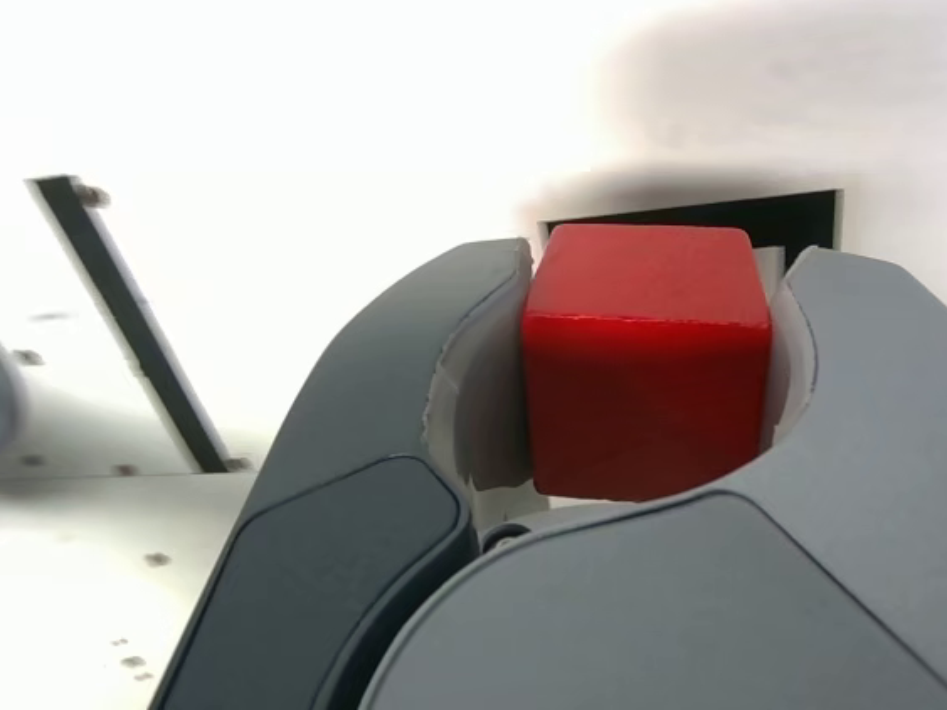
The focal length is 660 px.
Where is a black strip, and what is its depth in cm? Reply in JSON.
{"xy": [93, 248], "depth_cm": 25.9}
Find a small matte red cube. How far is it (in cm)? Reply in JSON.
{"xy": [646, 327], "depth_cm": 10.4}
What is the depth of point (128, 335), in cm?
27.9
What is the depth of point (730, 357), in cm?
10.3
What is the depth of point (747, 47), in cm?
19.3
